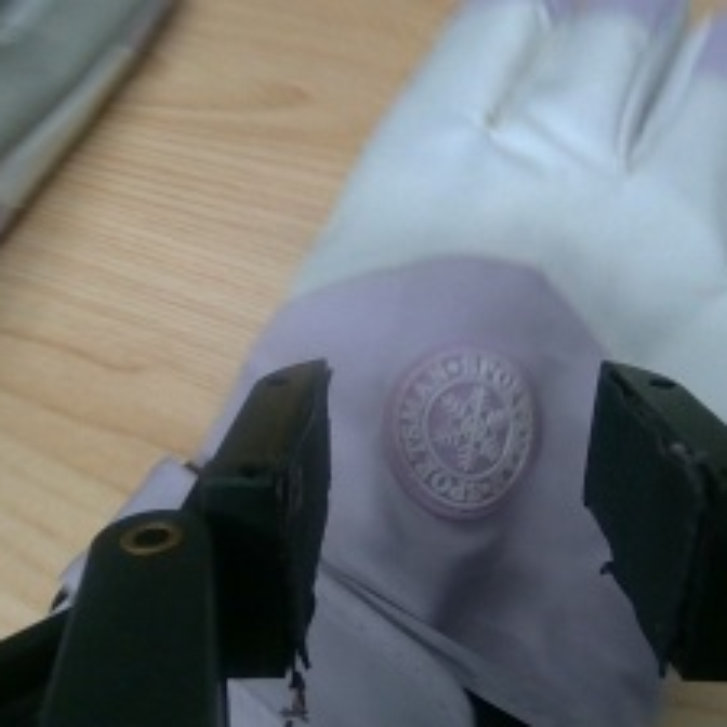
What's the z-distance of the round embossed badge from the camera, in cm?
around 15.0 cm

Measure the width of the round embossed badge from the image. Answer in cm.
around 3.0 cm

